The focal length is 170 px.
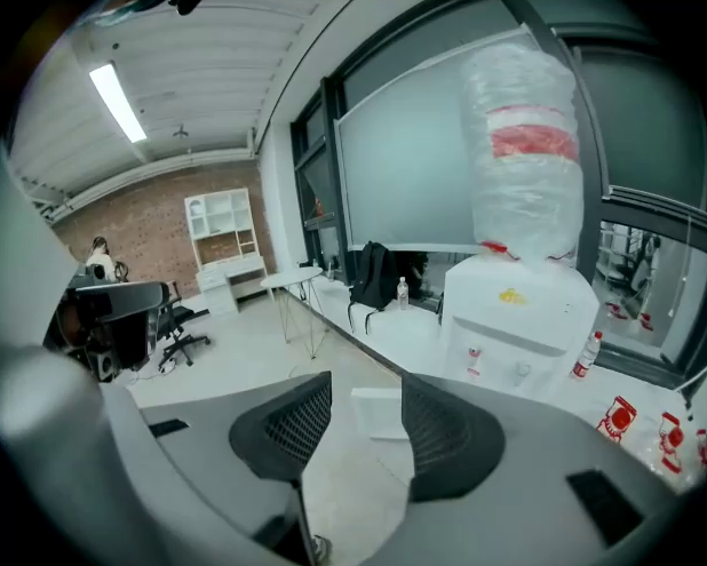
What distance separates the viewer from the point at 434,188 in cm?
96.0

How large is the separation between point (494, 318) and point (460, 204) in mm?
852

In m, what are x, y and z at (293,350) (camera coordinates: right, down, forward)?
(-0.584, 0.648, 1.562)

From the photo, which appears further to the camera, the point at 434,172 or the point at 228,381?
the point at 228,381

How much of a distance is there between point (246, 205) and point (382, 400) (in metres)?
3.605

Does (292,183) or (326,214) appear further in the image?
(292,183)

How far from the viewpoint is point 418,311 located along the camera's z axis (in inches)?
46.82

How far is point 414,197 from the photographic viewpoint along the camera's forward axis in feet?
3.582

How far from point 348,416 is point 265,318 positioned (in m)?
1.915

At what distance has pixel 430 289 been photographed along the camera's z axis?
4.287 ft

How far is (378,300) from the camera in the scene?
4.142 feet

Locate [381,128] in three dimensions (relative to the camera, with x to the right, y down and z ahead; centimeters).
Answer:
(20.5, -121.2, 108.7)

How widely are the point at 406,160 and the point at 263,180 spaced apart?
2.851m

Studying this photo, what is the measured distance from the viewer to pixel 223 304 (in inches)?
96.51

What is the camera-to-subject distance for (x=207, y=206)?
7.942 feet

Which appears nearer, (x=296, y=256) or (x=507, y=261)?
(x=507, y=261)

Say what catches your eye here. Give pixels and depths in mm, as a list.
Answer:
- dispenser [518, 326]: 254 mm

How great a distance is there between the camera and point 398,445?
645 mm
